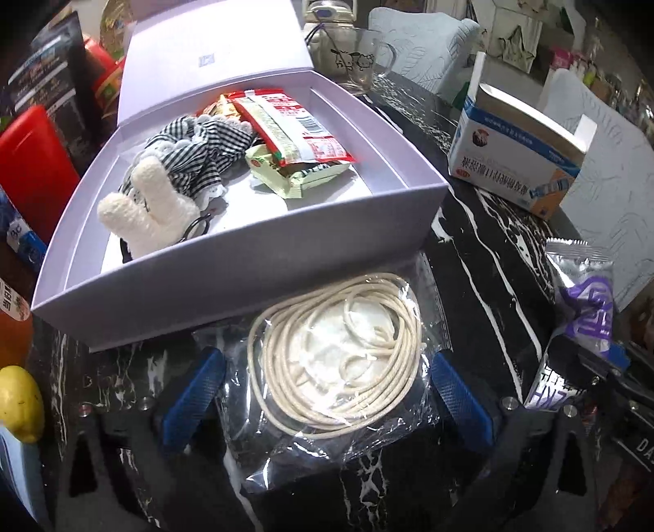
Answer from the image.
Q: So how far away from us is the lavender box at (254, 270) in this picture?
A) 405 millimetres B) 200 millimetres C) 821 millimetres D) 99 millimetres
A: D) 99 millimetres
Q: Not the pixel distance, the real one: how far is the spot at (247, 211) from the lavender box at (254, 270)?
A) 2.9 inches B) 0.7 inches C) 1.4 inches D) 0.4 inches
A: A) 2.9 inches
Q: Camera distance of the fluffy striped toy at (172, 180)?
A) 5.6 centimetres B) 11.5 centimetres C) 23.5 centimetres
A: B) 11.5 centimetres
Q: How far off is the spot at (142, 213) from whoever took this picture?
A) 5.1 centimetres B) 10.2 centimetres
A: B) 10.2 centimetres
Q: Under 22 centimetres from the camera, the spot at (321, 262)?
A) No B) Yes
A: B) Yes
